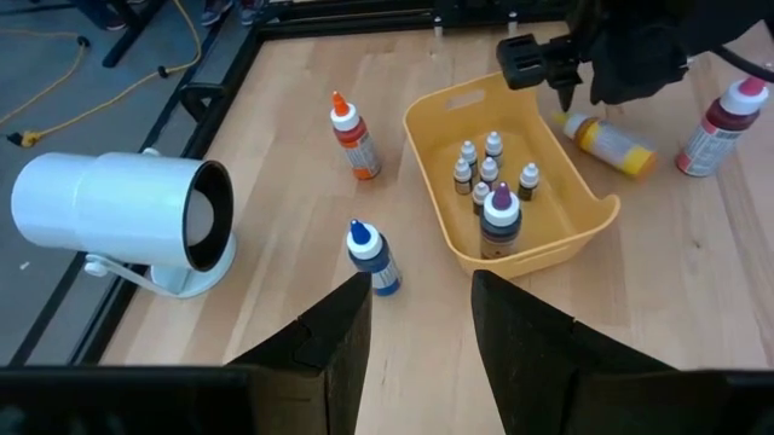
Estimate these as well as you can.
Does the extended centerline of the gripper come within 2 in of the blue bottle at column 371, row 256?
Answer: No.
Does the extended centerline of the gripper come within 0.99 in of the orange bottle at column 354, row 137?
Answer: No.
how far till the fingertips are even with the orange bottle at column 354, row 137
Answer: About 32.5 cm.
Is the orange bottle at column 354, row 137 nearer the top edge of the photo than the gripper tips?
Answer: Yes.
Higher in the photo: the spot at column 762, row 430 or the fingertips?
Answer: The fingertips.
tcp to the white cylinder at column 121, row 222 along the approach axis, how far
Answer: About 20.9 cm.
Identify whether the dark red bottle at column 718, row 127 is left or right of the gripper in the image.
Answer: Right.
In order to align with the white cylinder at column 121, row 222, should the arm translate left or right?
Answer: Left.
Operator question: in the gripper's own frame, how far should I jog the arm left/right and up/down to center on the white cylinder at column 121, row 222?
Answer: Left by 23.8 cm; down by 5.7 cm.
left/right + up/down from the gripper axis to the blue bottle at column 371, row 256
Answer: Left by 2.7 cm; down by 8.3 cm.
